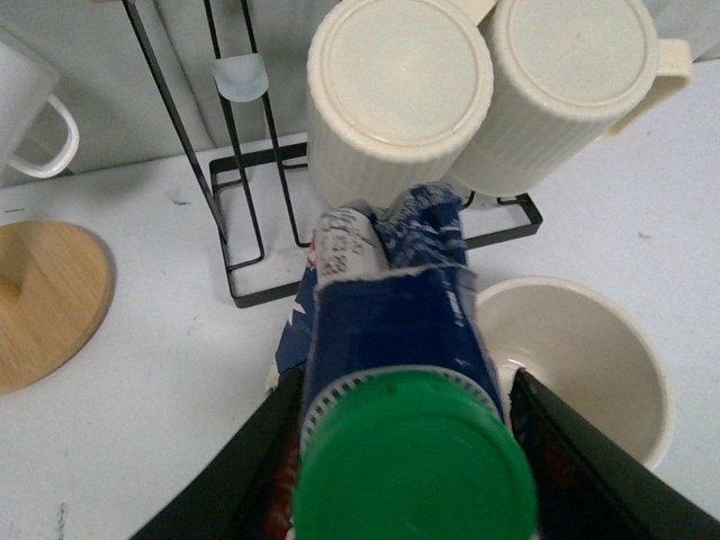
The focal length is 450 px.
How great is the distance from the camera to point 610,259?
1.063 feet

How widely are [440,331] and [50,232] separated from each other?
339 mm

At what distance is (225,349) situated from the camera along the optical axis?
282mm

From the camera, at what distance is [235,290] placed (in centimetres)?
30.1

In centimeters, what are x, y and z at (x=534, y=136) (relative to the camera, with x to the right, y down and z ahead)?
(8.1, -6.5, 20.6)

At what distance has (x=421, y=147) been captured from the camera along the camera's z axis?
17.5 centimetres

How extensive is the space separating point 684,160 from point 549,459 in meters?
0.407

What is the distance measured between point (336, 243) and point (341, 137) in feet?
0.348

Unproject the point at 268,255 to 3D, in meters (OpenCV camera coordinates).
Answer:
(-0.064, -0.015, 0.316)

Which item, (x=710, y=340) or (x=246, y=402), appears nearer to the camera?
(x=246, y=402)

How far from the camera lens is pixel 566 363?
0.799 feet

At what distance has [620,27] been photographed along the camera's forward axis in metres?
0.194

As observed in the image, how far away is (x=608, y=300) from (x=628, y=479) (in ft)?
0.530

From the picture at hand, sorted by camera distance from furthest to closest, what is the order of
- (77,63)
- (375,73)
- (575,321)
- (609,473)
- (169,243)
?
1. (169,243)
2. (77,63)
3. (575,321)
4. (375,73)
5. (609,473)

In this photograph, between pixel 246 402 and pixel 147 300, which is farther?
pixel 147 300

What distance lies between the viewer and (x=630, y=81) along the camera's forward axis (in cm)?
19.1

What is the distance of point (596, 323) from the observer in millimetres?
214

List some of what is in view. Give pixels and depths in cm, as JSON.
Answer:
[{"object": "small white mug", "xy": [29, 111], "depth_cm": 21.1}, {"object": "wooden coaster", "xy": [46, 299], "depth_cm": 28.4}]
